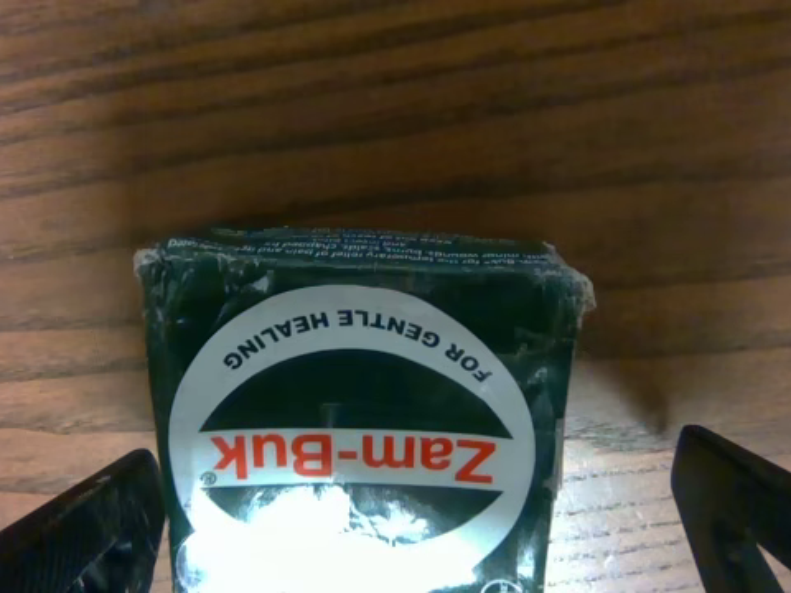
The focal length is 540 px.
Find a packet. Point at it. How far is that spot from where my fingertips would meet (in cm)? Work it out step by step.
Where the fingertips would meet: pixel (402, 490), depth ≈ 9.5 cm
Packet: pixel (363, 348), depth ≈ 7.7 cm
Forward = object depth - fingertip depth = 7.7 - 9.5 = -1.8 cm
Right of the fingertips ≈ -0.6 cm
Down from the fingertips ≈ -2.7 cm
Total distance = sqrt(forward^2 + right^2 + down^2) = sqrt((-1.8)^2 + (-0.6)^2 + (-2.7)^2) = 3.3 cm
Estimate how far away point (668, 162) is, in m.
0.091
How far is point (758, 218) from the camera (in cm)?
9.3
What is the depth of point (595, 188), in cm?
9.3
